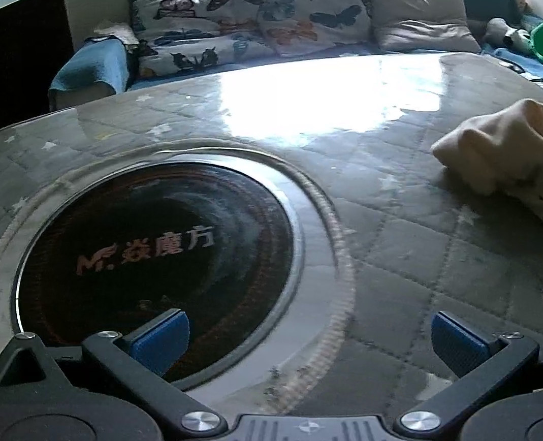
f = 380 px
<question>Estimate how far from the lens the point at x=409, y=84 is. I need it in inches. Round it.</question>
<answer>Roughly 18 in</answer>
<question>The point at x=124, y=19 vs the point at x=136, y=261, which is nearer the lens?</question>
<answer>The point at x=136, y=261</answer>
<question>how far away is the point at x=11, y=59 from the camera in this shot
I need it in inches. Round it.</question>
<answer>Roughly 70 in</answer>
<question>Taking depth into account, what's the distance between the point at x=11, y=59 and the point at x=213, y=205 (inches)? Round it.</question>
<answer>Roughly 94 in</answer>
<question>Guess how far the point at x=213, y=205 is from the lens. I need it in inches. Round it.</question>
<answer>Roughly 12 in</answer>
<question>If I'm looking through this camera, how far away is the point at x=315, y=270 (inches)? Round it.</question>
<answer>Roughly 10 in</answer>
